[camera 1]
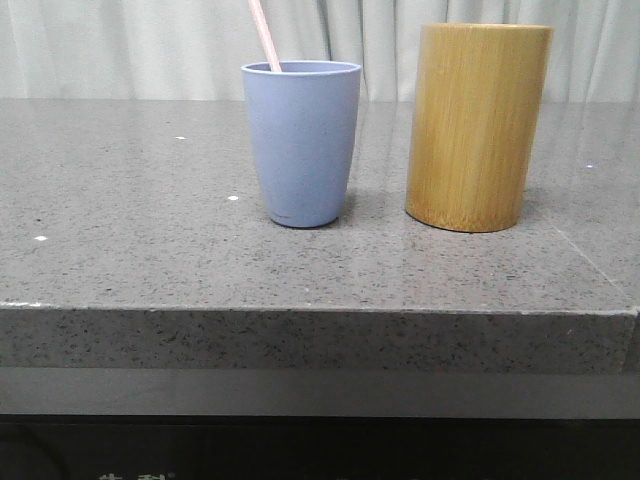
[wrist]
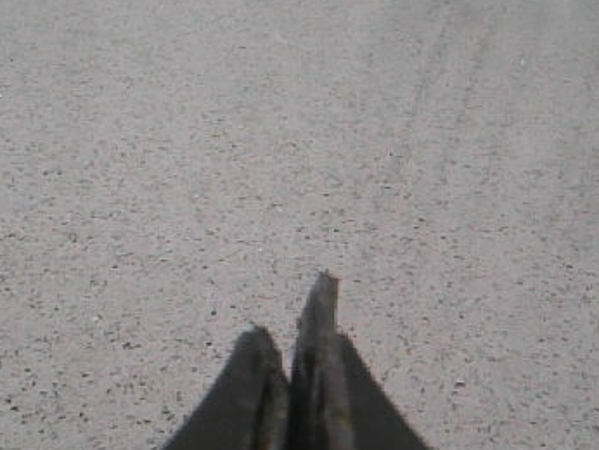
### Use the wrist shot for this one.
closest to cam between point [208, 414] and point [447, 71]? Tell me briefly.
It's point [208, 414].

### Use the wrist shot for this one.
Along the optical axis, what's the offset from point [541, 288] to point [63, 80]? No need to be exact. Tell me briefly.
by 139 mm

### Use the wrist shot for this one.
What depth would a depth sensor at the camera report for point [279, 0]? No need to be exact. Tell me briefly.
I'd say 717 mm.

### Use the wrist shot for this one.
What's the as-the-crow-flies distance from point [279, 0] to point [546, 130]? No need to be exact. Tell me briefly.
Roughly 273 mm.

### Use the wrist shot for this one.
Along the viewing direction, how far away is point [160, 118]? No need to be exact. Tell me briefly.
That's 518 mm.

